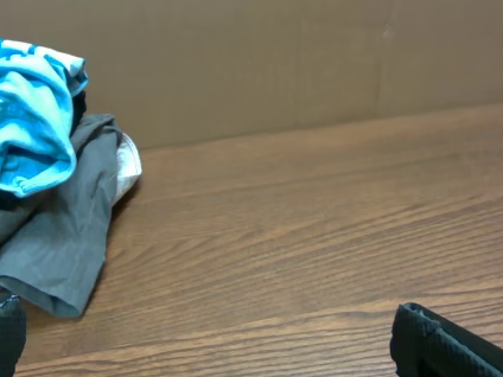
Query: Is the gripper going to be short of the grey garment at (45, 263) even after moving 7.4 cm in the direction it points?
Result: Yes.
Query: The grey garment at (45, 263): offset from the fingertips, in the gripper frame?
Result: It's 13.3 cm to the left, 12.4 cm down and 17.8 cm forward in the gripper's frame.
